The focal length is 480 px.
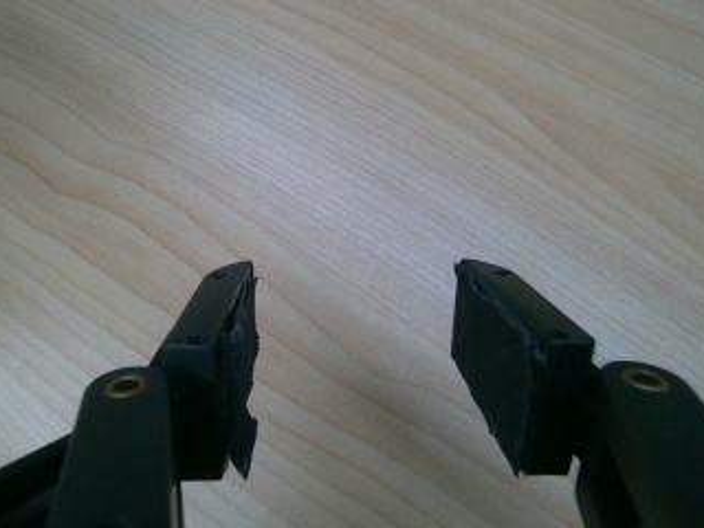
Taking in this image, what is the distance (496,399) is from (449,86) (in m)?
0.139

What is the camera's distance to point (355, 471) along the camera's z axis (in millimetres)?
139

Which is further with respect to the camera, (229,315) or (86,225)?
(86,225)

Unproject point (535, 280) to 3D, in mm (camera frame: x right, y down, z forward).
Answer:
(59, 5, 160)

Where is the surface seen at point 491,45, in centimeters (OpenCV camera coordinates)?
(5.5, -8.7, 19.3)

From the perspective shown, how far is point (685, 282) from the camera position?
16.0 centimetres

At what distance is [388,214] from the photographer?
16.7 cm

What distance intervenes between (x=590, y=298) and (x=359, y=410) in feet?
0.269

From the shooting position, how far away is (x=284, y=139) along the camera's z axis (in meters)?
0.177

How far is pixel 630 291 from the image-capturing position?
0.159 metres

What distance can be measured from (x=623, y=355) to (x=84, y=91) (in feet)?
0.712

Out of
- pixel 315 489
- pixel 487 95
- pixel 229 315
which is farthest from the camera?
pixel 487 95

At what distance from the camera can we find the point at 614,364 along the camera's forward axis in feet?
0.232

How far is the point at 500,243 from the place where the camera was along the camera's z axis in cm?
16.4

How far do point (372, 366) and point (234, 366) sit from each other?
0.081 m

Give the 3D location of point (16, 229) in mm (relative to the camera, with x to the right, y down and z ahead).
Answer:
(-121, -12, 163)

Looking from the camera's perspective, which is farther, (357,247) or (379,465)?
(357,247)

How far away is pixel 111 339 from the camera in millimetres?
150

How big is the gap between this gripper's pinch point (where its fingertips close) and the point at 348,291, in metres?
0.045

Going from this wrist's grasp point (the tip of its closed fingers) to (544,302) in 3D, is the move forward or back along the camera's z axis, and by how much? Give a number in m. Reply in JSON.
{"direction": "back", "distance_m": 0.033}

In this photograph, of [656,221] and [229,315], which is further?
[656,221]

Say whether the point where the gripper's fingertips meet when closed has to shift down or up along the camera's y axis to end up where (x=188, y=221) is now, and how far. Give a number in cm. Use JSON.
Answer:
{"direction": "up", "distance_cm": 2.2}

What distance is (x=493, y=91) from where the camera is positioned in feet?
0.608

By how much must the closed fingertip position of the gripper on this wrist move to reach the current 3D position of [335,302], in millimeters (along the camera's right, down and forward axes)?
(-6, 6, 43)

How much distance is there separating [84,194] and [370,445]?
0.436 feet

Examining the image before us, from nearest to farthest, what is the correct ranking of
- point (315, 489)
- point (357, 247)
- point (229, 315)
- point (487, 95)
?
point (229, 315)
point (315, 489)
point (357, 247)
point (487, 95)

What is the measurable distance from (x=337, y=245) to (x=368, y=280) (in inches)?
0.64
